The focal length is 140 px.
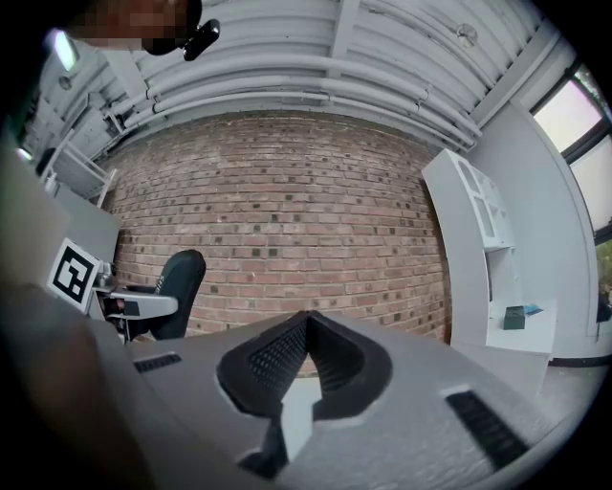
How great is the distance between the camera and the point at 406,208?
2.648 feet

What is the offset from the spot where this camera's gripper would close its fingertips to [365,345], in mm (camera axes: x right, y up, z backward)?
(36, 1, 46)

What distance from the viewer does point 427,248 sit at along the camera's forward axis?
75.2 centimetres

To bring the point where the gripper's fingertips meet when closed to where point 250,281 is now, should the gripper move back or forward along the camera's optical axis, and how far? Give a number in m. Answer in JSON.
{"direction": "forward", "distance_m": 0.502}

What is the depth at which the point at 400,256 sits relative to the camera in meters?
0.715

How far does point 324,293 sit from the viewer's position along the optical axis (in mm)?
629

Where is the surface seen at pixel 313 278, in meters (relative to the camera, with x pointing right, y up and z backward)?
(0.022, -0.167, -0.641)

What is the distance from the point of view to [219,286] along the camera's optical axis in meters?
0.585

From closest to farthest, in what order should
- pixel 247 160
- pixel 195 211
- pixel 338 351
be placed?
pixel 338 351, pixel 195 211, pixel 247 160

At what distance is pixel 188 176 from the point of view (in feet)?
2.344

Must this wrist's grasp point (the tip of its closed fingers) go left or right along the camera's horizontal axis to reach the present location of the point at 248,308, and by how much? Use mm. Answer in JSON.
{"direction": "left", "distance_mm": 259}

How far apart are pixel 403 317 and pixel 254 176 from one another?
1.122 meters

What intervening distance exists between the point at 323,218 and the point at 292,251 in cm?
23.1

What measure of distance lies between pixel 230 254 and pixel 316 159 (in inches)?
29.09

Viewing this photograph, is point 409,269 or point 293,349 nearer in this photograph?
point 293,349

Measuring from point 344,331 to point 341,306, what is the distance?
0.612 m

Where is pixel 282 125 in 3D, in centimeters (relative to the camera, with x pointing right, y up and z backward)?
(-19.3, 87.3, -89.8)

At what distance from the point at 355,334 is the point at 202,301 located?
2.450 feet

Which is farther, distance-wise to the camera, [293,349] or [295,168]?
[295,168]

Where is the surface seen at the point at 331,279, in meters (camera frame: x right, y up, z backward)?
(0.106, -0.174, -0.648)

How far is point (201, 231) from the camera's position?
2.100ft

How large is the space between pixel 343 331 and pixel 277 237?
62.5 centimetres

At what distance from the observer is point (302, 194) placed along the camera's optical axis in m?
0.747

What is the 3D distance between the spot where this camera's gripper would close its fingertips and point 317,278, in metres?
0.552

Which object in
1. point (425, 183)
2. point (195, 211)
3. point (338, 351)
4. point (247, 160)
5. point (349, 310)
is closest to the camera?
point (338, 351)

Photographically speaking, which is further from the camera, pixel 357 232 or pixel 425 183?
pixel 425 183

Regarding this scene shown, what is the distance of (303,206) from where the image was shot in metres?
0.730
